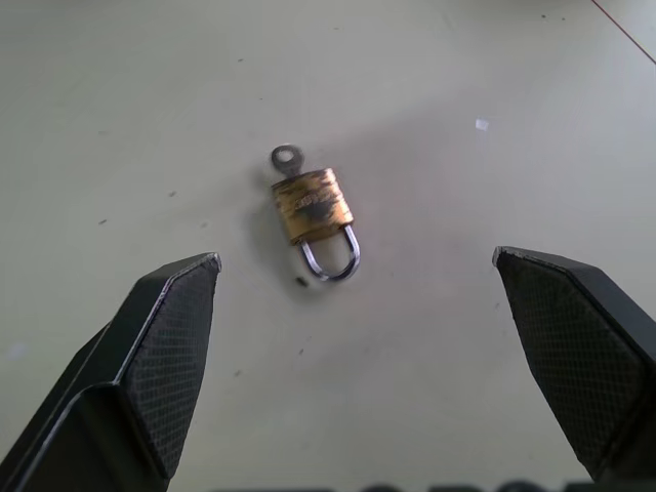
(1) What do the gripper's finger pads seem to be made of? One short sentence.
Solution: They seem to be made of black textured rubber or plastic.
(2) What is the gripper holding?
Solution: Nothing, it's open and empty.
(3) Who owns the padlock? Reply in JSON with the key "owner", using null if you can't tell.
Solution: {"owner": null}
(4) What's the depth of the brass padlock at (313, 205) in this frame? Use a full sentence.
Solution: The brass padlock at (313, 205) lies at roughly 138 millimeters from the camera.
